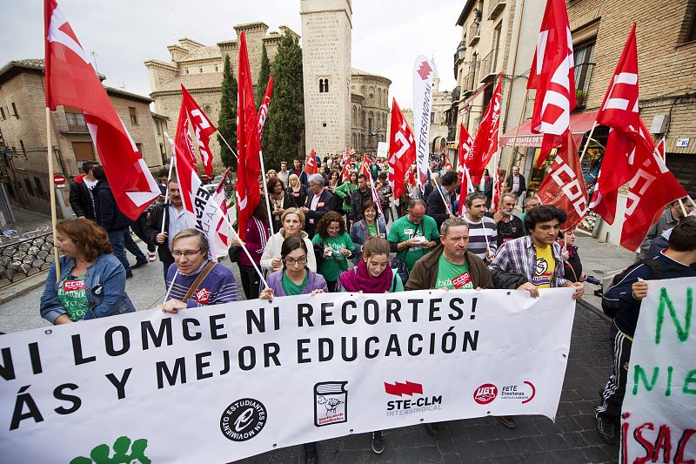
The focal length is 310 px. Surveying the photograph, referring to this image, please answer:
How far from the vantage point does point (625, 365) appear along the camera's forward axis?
2533mm

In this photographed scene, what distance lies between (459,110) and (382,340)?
2325 centimetres

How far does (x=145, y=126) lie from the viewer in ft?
88.1

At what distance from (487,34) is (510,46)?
459cm

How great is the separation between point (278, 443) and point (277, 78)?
34301mm

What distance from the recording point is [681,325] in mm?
2176

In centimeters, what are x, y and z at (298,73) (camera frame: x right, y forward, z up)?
(-507, 3225, 1633)

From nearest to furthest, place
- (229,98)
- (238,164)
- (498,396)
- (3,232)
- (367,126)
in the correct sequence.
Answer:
(498,396) < (238,164) < (3,232) < (229,98) < (367,126)

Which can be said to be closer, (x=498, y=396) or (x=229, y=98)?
(x=498, y=396)

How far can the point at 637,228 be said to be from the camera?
349 centimetres

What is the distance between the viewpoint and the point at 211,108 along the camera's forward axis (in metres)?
39.8

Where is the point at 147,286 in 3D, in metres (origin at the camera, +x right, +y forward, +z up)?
(-3.67, 5.72, -1.00)

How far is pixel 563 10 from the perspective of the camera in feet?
11.0

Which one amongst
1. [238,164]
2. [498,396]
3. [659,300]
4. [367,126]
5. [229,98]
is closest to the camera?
[659,300]

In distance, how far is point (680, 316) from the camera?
217cm

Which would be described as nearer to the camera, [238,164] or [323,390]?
[323,390]

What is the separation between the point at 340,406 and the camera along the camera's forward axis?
7.82ft

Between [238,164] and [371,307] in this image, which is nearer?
[371,307]

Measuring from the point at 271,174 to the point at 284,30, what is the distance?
3565 centimetres

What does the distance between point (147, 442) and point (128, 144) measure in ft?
7.53

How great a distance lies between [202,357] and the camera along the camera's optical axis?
2.13 meters

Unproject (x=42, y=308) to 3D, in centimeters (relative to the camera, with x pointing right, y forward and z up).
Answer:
(-239, 244, -60)

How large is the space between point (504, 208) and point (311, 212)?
10.5 ft
